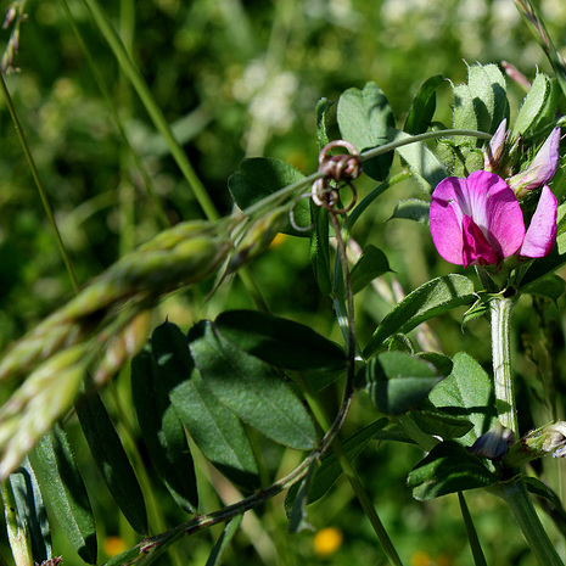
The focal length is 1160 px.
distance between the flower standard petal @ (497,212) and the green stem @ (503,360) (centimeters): 2.2
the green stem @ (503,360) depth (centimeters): 16.5
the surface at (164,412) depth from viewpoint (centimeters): 16.2
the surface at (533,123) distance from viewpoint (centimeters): 17.1
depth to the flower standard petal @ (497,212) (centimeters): 15.7
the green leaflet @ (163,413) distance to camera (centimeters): 16.2
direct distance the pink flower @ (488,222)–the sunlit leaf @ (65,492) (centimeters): 7.4
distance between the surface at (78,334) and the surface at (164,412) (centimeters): 4.0
